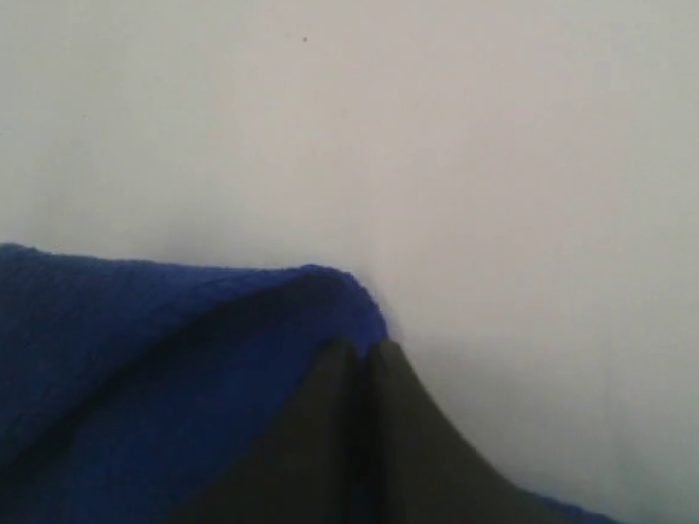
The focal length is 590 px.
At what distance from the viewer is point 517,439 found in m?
0.115

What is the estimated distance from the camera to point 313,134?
152 mm

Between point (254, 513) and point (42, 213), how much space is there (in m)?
0.152

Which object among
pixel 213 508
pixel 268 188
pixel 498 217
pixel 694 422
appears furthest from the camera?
pixel 268 188

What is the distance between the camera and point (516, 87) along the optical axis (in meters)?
0.133

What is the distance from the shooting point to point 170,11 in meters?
0.188

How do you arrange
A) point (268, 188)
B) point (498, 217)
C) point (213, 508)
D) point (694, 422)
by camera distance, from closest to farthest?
point (213, 508) → point (694, 422) → point (498, 217) → point (268, 188)

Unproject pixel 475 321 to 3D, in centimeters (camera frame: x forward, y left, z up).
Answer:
(12.3, -2.6, -1.2)

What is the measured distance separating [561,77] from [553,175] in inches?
0.92

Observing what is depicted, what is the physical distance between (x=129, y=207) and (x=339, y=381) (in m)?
0.101

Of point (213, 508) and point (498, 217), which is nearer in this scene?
point (213, 508)

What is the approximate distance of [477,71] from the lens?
0.138 meters

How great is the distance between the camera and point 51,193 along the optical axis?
0.185m

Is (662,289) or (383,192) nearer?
(662,289)

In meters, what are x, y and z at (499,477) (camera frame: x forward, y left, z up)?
(0.074, -0.018, -0.026)

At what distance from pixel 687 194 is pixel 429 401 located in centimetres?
6.6

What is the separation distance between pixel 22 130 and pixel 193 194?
80mm

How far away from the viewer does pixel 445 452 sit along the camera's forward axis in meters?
0.079

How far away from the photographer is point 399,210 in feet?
0.449

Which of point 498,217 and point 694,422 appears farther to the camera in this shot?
point 498,217

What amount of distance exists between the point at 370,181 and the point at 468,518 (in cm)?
9.1

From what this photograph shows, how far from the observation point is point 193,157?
0.166 meters

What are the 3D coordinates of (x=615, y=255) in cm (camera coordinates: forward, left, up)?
(11.6, -5.2, 0.1)
